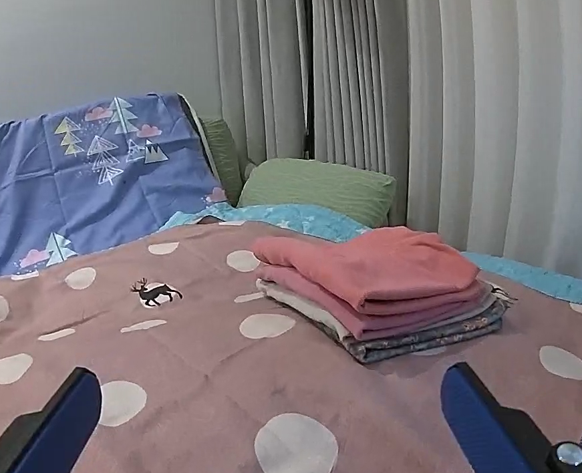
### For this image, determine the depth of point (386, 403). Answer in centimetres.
33.3 cm

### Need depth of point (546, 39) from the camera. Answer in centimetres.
75.1 cm

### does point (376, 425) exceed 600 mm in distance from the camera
no

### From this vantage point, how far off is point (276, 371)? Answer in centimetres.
38.7 cm

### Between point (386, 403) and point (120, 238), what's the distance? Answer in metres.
0.951 m

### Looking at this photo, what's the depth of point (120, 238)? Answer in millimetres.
1087 mm

